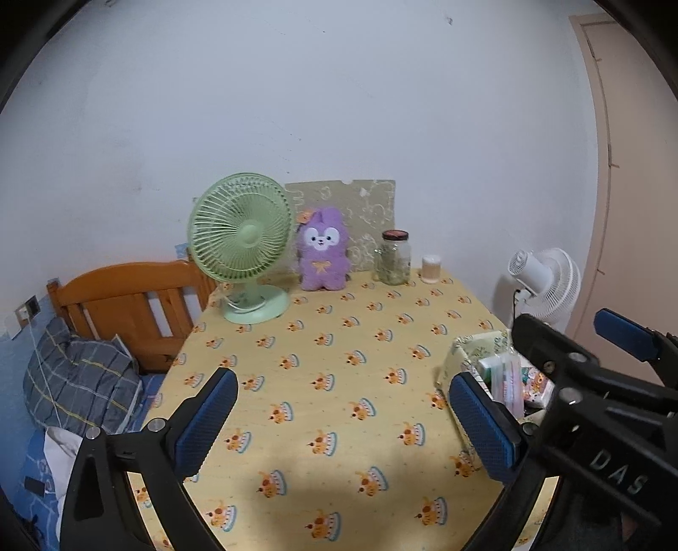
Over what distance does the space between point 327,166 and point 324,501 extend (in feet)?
2.371

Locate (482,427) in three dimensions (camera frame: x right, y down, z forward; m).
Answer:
(0.051, 0.048, 0.076)

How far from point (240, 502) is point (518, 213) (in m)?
1.079

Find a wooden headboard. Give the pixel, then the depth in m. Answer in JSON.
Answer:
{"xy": [127, 297], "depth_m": 0.696}

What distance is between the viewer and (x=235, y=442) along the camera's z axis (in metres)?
0.290

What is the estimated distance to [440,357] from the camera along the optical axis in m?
0.432

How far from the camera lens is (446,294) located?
2.107 feet

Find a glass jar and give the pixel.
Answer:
(395, 257)

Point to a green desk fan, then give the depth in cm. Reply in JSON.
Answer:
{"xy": [242, 237], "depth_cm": 43.2}

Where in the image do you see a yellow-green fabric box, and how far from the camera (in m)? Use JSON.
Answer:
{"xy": [460, 354], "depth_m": 0.296}

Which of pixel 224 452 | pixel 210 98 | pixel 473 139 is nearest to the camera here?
pixel 224 452

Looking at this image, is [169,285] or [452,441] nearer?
[452,441]

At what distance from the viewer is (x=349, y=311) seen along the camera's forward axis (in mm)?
587

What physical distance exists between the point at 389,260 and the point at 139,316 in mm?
879

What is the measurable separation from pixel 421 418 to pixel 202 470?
30.4 cm

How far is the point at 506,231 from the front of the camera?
30.92 inches

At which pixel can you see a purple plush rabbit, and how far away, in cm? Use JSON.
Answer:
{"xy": [322, 254], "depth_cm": 65.5}

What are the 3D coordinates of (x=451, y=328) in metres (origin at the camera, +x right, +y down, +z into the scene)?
(0.229, 0.068, 0.506)

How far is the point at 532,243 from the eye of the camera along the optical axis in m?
0.818

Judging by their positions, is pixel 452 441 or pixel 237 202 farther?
pixel 237 202

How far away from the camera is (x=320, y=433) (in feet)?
1.022

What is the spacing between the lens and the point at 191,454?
0.207 feet

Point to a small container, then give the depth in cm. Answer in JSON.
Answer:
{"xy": [431, 268], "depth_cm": 69.0}
